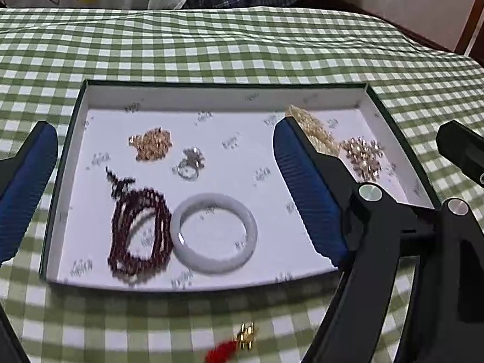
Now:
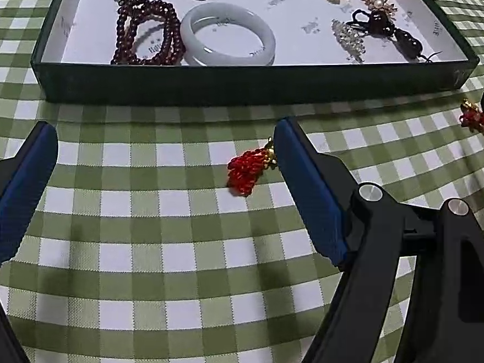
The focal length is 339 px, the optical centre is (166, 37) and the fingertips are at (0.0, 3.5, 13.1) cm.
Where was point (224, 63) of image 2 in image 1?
[208, 267]
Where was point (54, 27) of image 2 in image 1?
[55, 224]
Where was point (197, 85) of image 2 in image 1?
[184, 291]
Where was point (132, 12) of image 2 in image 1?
[126, 200]
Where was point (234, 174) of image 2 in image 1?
[209, 361]
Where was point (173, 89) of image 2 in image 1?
[162, 296]
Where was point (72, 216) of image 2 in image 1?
out of view
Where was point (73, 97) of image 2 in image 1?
[77, 293]
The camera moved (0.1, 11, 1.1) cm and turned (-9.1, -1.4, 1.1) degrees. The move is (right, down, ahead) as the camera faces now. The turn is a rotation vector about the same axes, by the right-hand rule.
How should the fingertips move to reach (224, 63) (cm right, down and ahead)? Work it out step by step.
Same point in image 1: (208, 267)
Lens distortion: too large to triangulate
Estimated depth ≈ 21.2 cm
Right of the camera = (x - centre x) * depth / focal length = (224 - 166) * 21.2 / 339 = 3.6 cm
Down from the camera = (y - centre y) * depth / focal length = (63 - 37) * 21.2 / 339 = 1.6 cm
From the fingertips = (right, down, depth) - fingertips = (3.6, 1.6, 21.2) - (0.0, 3.5, 13.1) = (3.6, -1.9, 8.1) cm
Between the fingers? no
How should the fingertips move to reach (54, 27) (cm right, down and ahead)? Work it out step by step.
Same point in image 1: (55, 224)
Lens distortion: too large to triangulate
Estimated depth ≈ 21.5 cm
Right of the camera ≈ -7.4 cm
Down from the camera ≈ -0.6 cm
From the fingertips = (right, down, depth) - fingertips = (-7.4, -0.6, 21.5) - (0.0, 3.5, 13.1) = (-7.4, -4.1, 8.4) cm
Between the fingers? no
